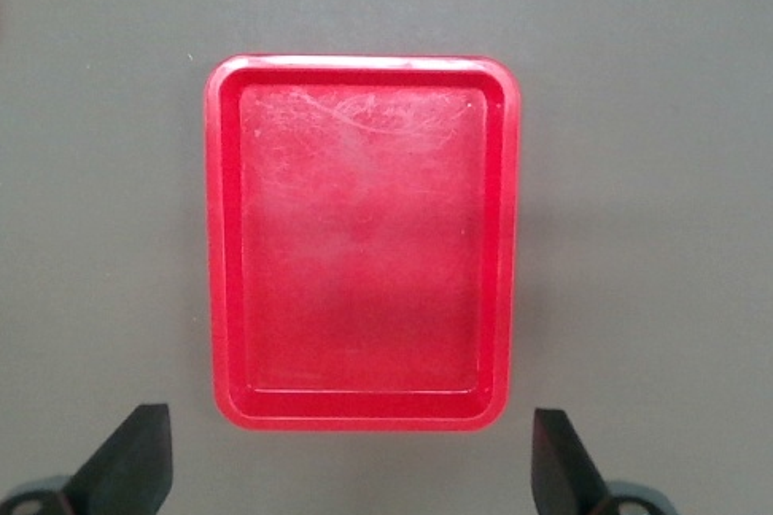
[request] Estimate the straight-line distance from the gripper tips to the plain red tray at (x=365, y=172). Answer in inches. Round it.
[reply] about 16 inches
